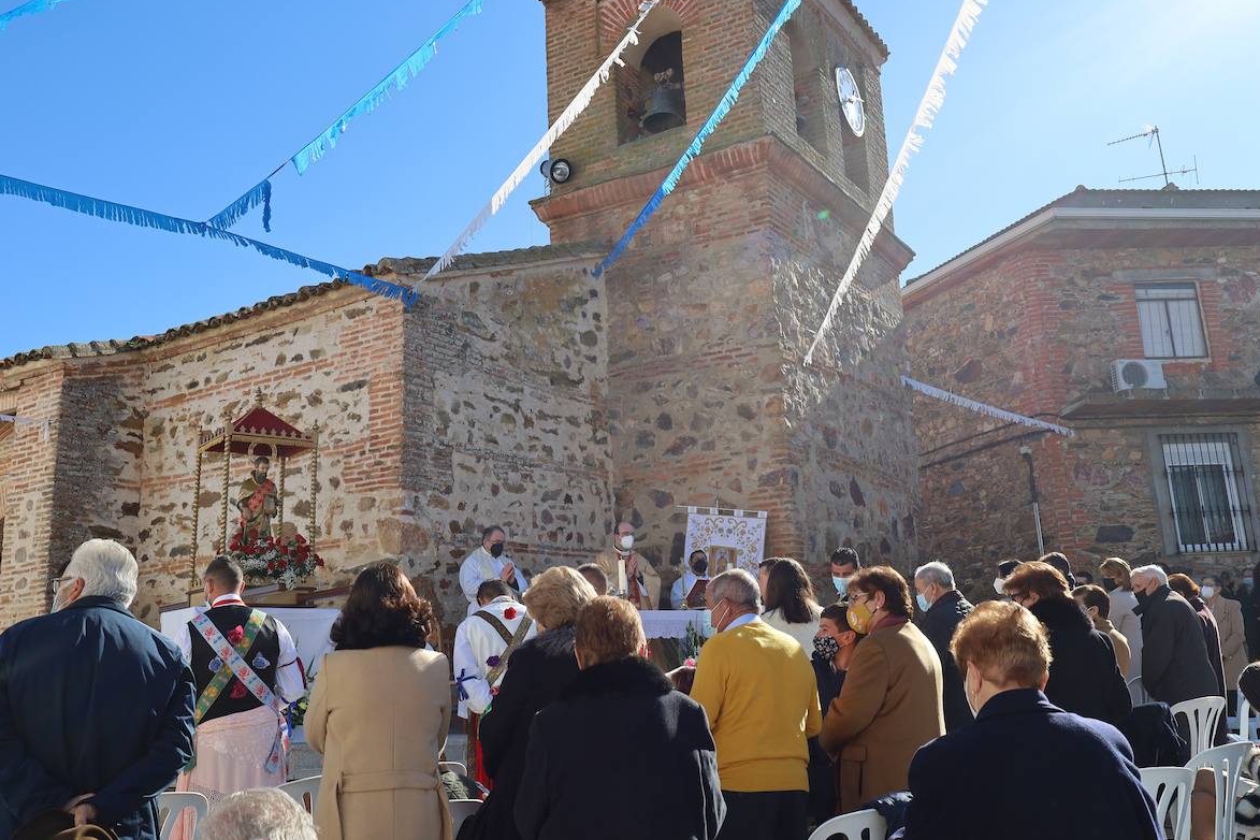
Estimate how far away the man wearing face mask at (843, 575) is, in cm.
755.5
